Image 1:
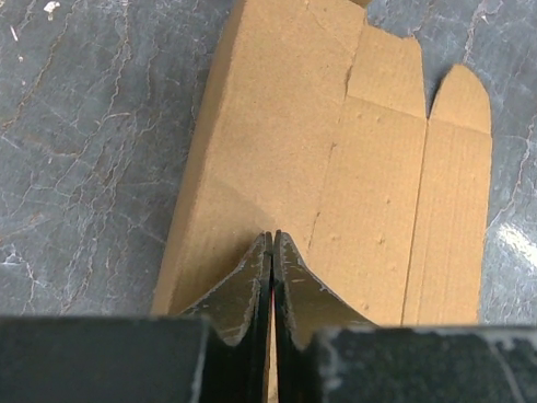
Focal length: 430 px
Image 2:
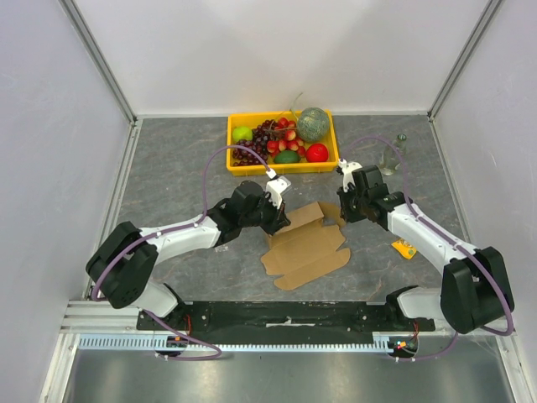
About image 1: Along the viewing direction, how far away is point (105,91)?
22.3 centimeters.
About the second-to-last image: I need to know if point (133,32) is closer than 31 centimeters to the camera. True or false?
True.
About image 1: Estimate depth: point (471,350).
3.2 centimeters.
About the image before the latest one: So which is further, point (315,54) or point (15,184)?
Point (15,184).
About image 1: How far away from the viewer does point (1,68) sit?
21.1 centimeters.
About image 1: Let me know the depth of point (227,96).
14.5 centimeters.
